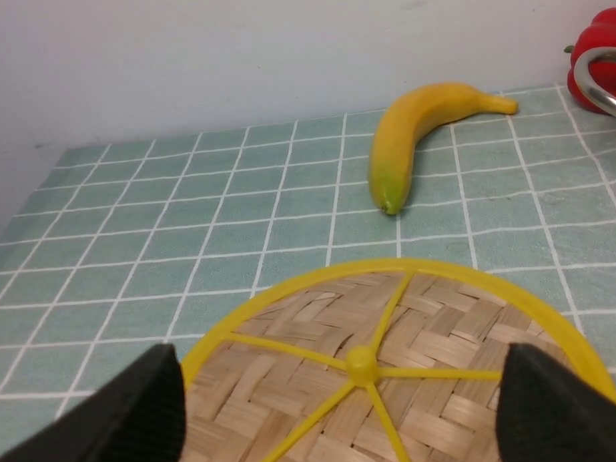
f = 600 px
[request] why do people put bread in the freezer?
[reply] Freezing slows mold and staling, so the bread keeps longer.
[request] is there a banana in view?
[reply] Yes, there is
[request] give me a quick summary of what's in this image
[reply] A tiled surface seen from a gripper camera, with household items spread out on it and the dark gripper tips blurred at the bottom corners.
[request] What's nearer the camera in this picture, the spot at pixel column 135, row 248 or the lid near column 380, row 323?
[reply] The lid near column 380, row 323.
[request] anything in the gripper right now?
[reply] Nothing that I can see
[request] In this photo, does the spot at pixel column 293, row 201 lie less than 32 centimeters from the point the shot was taken from? Yes or no?
[reply] No.
